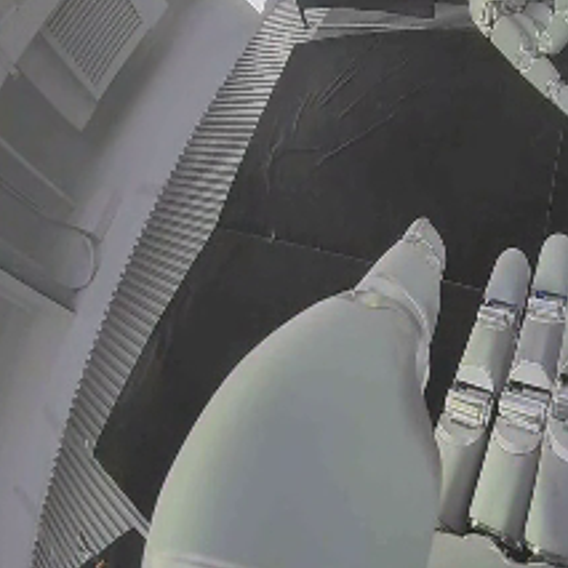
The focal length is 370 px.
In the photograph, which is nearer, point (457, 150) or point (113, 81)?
point (457, 150)

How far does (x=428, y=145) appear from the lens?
882 millimetres

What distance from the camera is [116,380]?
53.95 inches

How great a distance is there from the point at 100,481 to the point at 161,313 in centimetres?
54.0

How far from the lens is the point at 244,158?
1.34 metres

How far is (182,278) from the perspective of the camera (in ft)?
4.38

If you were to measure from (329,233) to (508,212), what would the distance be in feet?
1.52

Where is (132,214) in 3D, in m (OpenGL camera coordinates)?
(-0.725, 0.262, -1.692)

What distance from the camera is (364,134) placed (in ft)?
3.36

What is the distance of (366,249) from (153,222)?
1.06 m

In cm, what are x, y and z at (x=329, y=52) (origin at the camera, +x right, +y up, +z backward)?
(13.7, 70.2, -128.0)

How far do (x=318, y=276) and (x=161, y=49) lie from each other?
190.0 cm

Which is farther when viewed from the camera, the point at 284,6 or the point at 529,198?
the point at 284,6

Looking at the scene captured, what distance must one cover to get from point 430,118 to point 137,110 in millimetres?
1716

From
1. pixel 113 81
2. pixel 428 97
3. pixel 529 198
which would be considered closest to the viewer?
pixel 529 198

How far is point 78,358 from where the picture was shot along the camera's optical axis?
1545mm

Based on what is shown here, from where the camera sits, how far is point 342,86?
115.8 cm

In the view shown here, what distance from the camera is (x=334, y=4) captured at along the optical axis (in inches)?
48.57

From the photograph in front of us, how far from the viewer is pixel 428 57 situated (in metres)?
0.99

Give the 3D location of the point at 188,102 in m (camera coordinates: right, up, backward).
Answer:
(-0.520, 0.738, -1.823)

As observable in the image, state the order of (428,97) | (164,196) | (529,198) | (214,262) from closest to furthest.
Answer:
(529,198)
(428,97)
(214,262)
(164,196)

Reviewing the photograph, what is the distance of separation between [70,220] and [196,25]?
1177 millimetres
